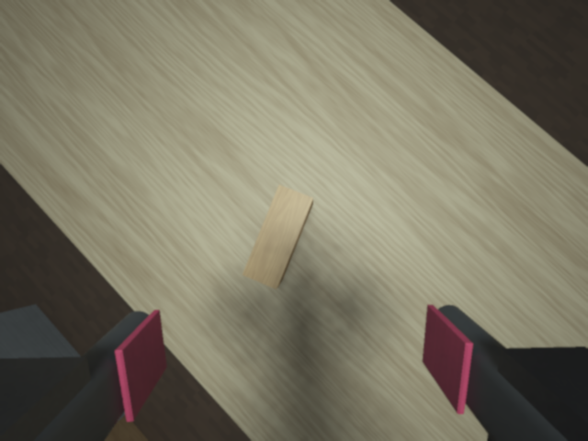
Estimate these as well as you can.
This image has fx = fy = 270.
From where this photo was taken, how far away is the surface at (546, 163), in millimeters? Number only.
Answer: 348
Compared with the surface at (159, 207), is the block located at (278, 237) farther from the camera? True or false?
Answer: False.
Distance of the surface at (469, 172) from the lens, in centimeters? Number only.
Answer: 35.4
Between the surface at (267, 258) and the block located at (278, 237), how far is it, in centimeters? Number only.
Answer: 2.7
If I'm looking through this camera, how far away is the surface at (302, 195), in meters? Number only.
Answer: 0.304
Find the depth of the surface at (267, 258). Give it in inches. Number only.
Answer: 11.9
